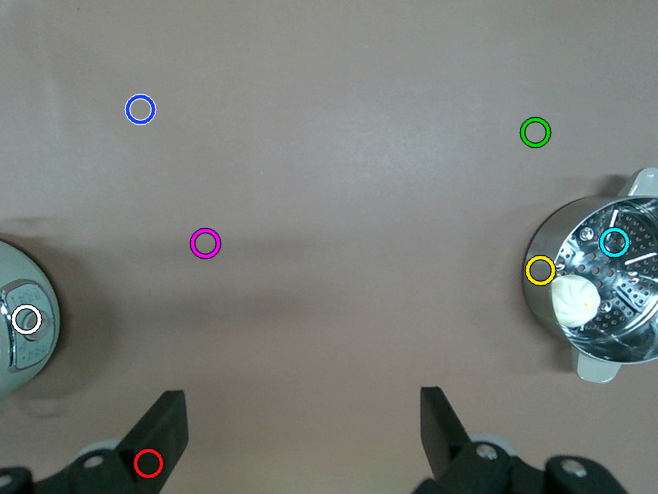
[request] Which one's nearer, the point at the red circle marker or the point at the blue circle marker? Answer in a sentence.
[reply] The point at the red circle marker is closer.
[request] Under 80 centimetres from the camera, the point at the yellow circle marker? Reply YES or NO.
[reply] YES
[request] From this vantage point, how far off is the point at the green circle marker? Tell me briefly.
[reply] Estimated at 57.9 centimetres.
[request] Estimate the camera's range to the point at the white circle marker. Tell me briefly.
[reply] Around 52.4 centimetres.
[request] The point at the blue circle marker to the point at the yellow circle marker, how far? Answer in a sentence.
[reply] I'd say 62.1 centimetres.
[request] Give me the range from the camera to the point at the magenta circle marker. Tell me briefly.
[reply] 60.5 centimetres from the camera.
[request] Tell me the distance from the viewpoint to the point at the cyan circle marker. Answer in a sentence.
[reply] It's 60.8 centimetres away.
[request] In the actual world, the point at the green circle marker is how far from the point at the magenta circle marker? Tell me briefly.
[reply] Looks like 51.7 centimetres.
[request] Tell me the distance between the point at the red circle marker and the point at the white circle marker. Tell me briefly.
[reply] approx 53.6 centimetres
